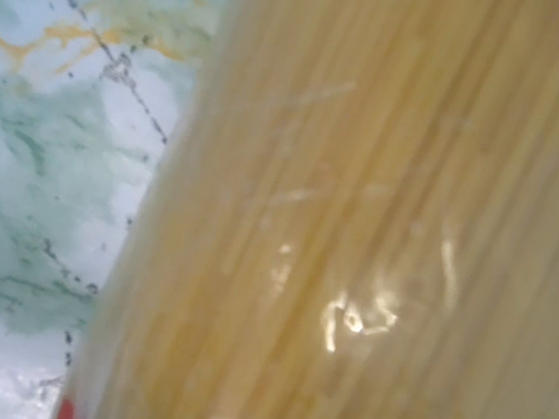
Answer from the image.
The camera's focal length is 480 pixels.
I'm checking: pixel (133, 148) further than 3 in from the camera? Yes
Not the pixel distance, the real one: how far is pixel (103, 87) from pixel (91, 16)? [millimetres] About 13 mm
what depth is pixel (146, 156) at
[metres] About 0.095 m
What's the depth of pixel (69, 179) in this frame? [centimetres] About 9.4 cm
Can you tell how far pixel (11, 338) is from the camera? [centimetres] About 9.3 cm
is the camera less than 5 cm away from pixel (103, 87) No
